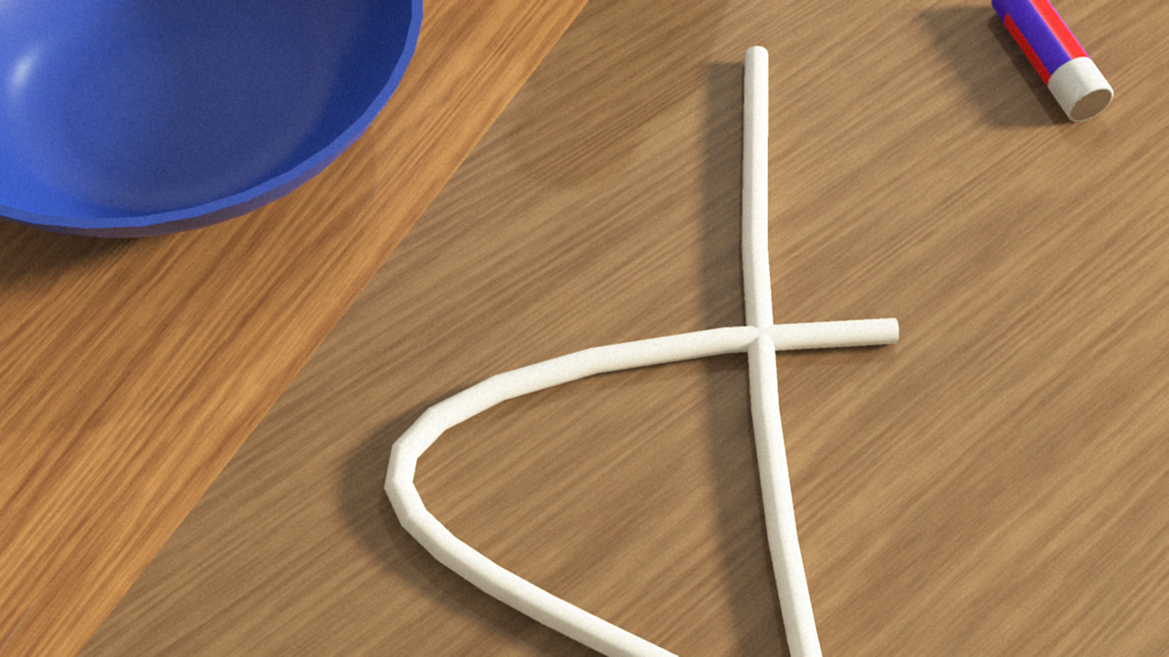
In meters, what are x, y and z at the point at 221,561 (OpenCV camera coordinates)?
(-0.087, 0.056, 0.342)

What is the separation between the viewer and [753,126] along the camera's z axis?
0.415m

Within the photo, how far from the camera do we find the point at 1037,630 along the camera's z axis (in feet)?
1.104

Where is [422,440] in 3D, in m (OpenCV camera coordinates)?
(-0.040, 0.028, 0.355)

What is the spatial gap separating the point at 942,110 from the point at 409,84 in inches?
6.32

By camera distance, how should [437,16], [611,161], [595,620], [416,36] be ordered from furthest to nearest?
[437,16] → [611,161] → [416,36] → [595,620]

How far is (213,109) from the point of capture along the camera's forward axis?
418 mm

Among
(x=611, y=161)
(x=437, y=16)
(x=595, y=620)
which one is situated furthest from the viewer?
(x=437, y=16)

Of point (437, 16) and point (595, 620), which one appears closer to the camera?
point (595, 620)

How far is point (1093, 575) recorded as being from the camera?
0.345 m

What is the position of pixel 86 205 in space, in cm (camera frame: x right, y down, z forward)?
(-13.7, -3.4, 39.2)

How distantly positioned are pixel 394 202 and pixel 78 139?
93mm

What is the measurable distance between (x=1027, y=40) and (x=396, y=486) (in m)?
0.236

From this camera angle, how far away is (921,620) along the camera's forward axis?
0.337 metres

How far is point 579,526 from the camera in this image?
349mm

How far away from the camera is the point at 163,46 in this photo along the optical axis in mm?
431

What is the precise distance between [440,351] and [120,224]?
8.6cm

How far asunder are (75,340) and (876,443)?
0.210 meters

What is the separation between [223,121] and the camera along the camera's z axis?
1.362ft

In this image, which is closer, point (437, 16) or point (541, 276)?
point (541, 276)

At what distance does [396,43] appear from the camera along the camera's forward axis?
15.67 inches

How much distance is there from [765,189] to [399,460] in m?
0.131
